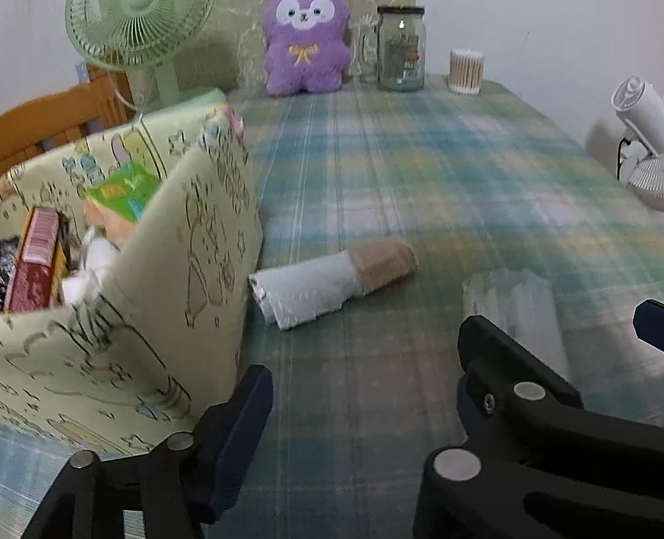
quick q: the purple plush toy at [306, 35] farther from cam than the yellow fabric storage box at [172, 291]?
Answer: Yes
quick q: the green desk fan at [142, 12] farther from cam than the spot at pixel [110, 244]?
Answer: Yes
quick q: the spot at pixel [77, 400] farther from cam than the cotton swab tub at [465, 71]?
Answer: No
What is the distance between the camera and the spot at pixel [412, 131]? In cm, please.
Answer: 37.1 cm
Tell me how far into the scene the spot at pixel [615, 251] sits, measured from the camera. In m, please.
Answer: 0.206 m
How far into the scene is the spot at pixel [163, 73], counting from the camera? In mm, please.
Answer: 472 mm
